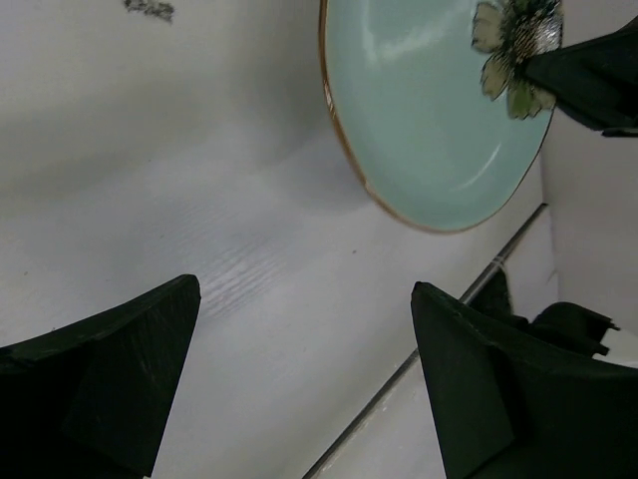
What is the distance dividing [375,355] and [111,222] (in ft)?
0.937

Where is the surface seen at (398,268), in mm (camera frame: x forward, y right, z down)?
(419, 85, 27)

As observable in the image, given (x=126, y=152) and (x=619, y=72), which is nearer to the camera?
(x=126, y=152)

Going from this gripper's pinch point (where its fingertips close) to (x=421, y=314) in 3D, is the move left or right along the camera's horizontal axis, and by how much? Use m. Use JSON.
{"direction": "right", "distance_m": 0.041}

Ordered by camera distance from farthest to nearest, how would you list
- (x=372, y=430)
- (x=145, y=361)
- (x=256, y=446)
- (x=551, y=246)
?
(x=551, y=246) > (x=372, y=430) > (x=256, y=446) > (x=145, y=361)

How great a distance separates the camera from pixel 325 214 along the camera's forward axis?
0.342 meters

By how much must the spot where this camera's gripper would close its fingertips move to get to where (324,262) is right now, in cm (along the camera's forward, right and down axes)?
(19.7, 1.1, 0.1)

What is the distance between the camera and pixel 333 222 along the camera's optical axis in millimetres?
349

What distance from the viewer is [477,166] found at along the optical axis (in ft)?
0.840

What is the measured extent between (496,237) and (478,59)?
37.9cm

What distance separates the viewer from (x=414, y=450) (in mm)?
472

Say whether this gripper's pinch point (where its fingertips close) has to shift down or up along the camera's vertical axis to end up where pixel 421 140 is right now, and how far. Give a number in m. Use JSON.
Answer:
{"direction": "up", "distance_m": 0.076}

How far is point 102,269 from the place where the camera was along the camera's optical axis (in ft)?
0.748

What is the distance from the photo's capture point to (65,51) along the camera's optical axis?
0.674ft

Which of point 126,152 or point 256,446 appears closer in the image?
point 126,152

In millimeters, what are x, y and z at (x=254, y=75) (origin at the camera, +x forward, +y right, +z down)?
(282, -46, -121)

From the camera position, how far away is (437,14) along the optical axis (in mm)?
220

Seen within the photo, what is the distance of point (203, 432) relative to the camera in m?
0.284

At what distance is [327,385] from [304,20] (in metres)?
0.315

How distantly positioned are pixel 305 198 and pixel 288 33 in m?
0.127

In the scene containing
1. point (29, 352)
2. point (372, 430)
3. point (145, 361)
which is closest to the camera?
point (29, 352)

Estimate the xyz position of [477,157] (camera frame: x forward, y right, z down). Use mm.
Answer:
(255, 103, -56)

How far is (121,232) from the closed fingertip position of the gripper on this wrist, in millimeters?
142

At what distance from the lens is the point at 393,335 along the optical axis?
0.426m

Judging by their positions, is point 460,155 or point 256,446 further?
point 256,446

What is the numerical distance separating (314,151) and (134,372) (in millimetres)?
255
